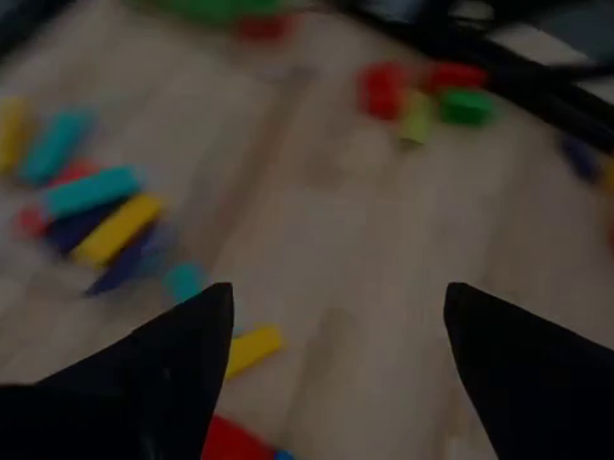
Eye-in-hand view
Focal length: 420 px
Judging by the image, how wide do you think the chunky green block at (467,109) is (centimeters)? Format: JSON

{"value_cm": 3.9}

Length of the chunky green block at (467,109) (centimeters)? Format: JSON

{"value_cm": 6.2}

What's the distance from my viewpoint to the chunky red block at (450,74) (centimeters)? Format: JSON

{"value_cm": 49.8}

